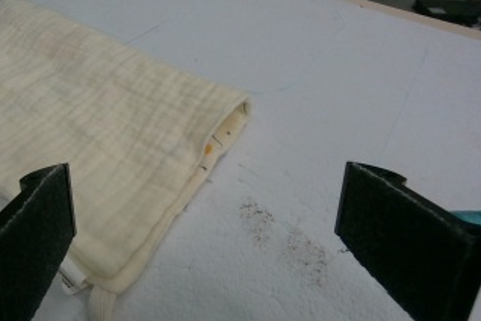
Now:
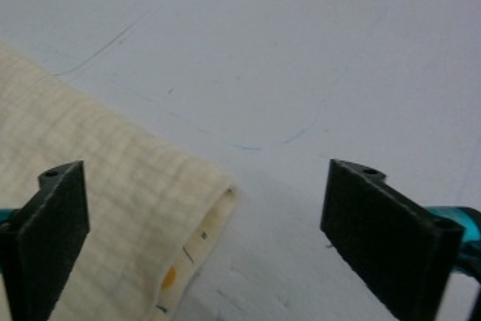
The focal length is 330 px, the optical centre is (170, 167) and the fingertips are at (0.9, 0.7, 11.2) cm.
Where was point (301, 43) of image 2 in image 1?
[286, 39]
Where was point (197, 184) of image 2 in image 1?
[227, 93]
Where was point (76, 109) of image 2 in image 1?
[136, 57]
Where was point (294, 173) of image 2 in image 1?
[287, 107]
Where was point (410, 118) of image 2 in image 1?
[363, 83]
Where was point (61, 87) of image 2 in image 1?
[124, 45]
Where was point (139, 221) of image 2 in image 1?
[188, 115]
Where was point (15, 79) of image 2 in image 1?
[89, 38]
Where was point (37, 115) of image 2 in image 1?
[107, 59]
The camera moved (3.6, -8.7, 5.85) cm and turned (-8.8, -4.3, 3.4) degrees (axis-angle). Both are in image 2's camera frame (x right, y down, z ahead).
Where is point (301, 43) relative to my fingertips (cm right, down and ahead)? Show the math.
In image 1: (286, 39)
Lens distortion: small
Without the rotation = (286, 39) rotated by (8.8, 4.3, -3.4) degrees = (315, -37)
Shift in y = -37 - 43 = -80 px
Pixels from centre = -37 - 167 = -204 px
Depth = (focal length * move down - pixels from centre * move ahead) / shift = (330 * (-8.7) - (-204) * 5.85) / (-80) = (-2871 - (-1193.4)) / (-80) = -1677.6 / (-80) = 21.0 cm
Right of the camera = (x - centre x) * depth / focal length = (301 - 170) * 21.0 / 330 = 8.3 cm
Down from the camera = (y - centre y) * depth / focal length = (43 - 167) * 21.0 / 330 = -7.9 cm
Offset = (right, down, depth) - fingertips = (8.3, -7.9, 21.0) - (0.9, 0.7, 11.2) = (7.4, -8.6, 9.8) cm
Between the fingers? no
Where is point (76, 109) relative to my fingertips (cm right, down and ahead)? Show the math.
In image 1: (136, 57)
Lens distortion: small
Without the rotation = (136, 57) rotated by (8.8, 4.3, -3.4) degrees = (151, 0)
Shift in y = 0 - 109 = -109 px
Pixels from centre = 0 - 167 = -167 px
Depth = (focal length * move down - pixels from centre * move ahead) / shift = (330 * (-8.7) - (-167) * 5.85) / (-109) = (-2871 - (-976.95)) / (-109) = -1894.05 / (-109) = 17.4 cm
Right of the camera = (x - centre x) * depth / focal length = (76 - 170) * 17.4 / 330 = -5.0 cm
Down from the camera = (y - centre y) * depth / focal length = (109 - 167) * 17.4 / 330 = -3.1 cm
Offset = (right, down, depth) - fingertips = (-5.0, -3.1, 17.4) - (0.9, 0.7, 11.2) = (-5.9, -3.8, 6.2) cm
Between the fingers? no
